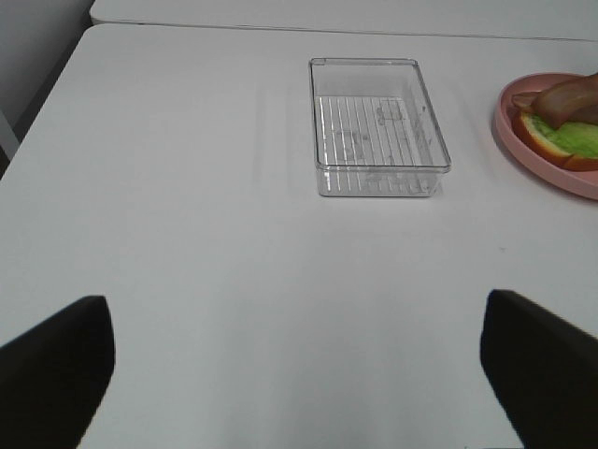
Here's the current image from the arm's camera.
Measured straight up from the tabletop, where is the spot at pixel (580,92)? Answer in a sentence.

It's 4.5 cm up.

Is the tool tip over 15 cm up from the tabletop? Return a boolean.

true

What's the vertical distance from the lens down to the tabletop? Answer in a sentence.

The camera is at 35.2 cm.

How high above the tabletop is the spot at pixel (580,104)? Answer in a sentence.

Its height is 4.0 cm.

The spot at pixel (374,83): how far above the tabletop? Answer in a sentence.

It's 1.5 cm up.

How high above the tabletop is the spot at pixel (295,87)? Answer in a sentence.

It's 0.0 cm up.

